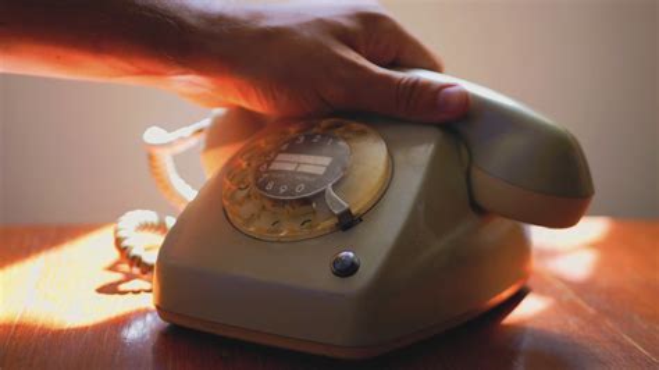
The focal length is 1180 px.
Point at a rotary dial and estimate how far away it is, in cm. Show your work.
Location: (305, 180)
Opposite edges: (224, 203), (388, 156)
Span in the image = sqrt((388 - 224)^2 + (203 - 156)^2) = 171 px
True span: about 8.4 cm
Depth = focal length * true span / span in the image = 1180 * 8.4 / 171 = 58.0 cm
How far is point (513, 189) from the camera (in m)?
0.576
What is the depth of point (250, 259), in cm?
54.4
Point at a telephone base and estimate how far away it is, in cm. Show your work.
Location: (331, 348)
Opposite edges: (164, 320), (526, 281)
Span in the image = sqrt((526 - 164)^2 + (320 - 281)^2) = 364 px
True span: about 16.4 cm
Depth = focal length * true span / span in the image = 1180 * 16.4 / 364 = 53.2 cm
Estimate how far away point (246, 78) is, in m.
0.612
